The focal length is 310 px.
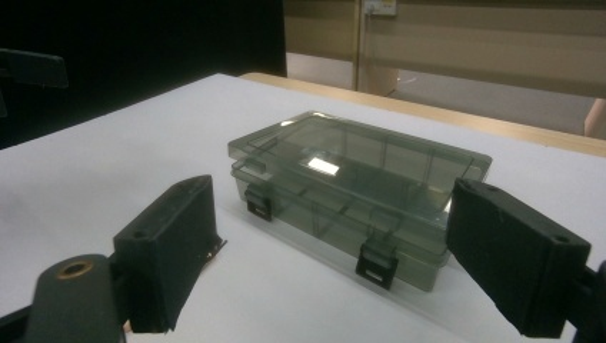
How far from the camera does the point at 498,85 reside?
2.16 metres

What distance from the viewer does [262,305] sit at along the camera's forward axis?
21.7 cm

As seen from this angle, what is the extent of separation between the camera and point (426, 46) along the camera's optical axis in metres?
1.52

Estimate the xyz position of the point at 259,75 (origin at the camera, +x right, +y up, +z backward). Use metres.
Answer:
(-0.100, 0.224, -0.722)

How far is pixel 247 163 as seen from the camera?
0.29 m

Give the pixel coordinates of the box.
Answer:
[358, 189]

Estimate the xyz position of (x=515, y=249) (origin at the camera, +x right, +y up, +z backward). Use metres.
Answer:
(0.048, -0.018, -0.070)

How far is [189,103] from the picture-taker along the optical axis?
0.53 m

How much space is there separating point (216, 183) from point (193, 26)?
871 millimetres

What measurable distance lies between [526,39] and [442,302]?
1.47 meters

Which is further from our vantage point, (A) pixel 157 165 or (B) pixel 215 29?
(B) pixel 215 29

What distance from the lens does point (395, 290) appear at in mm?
221

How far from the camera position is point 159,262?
2.48 inches

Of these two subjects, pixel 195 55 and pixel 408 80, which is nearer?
pixel 195 55

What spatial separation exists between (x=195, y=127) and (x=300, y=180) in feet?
0.88

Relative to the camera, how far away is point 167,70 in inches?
38.20

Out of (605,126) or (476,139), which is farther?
(605,126)

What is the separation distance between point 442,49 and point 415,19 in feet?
0.65
